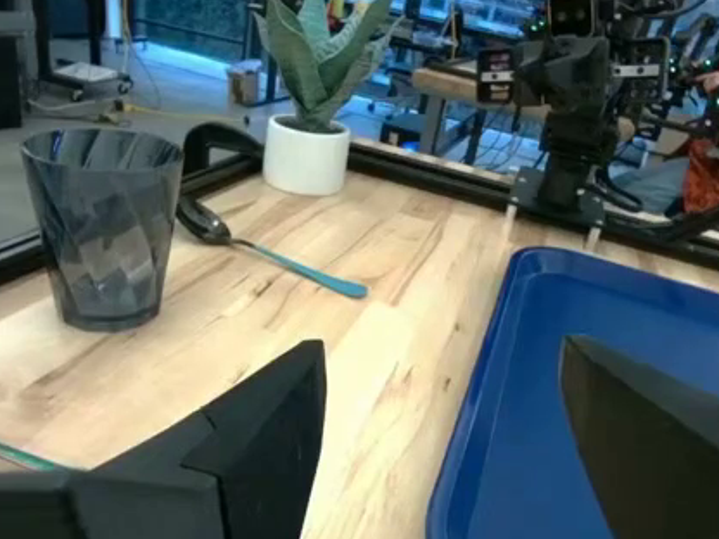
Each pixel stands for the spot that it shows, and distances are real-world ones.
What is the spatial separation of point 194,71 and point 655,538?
5.701 m

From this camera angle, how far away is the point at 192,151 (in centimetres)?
70.4

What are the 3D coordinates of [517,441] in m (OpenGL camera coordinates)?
(0.097, -0.105, -0.337)

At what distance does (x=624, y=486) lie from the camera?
0.080m

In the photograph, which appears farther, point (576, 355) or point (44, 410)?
point (44, 410)

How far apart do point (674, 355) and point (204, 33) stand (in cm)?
525.8

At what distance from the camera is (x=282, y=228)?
1.868 ft

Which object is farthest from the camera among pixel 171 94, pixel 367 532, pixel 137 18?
pixel 137 18

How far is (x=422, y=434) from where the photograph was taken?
0.332 metres

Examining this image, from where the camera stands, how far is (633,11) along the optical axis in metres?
0.534

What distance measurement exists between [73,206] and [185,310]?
0.360ft

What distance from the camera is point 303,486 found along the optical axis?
3.51 inches

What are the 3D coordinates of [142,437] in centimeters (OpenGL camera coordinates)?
(-11.3, -8.8, -29.9)

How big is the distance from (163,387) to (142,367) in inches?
0.98

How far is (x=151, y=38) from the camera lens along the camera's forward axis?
5.086 metres

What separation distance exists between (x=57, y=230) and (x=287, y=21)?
0.353 meters

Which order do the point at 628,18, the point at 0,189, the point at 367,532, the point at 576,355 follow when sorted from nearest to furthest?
1. the point at 576,355
2. the point at 367,532
3. the point at 628,18
4. the point at 0,189

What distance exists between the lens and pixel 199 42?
5.021 m

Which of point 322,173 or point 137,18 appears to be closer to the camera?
point 322,173

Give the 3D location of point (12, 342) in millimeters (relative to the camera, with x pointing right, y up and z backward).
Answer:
(-209, -44, -348)

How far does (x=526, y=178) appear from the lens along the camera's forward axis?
785 mm

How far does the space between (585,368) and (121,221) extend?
0.312 m

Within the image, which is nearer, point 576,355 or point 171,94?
point 576,355
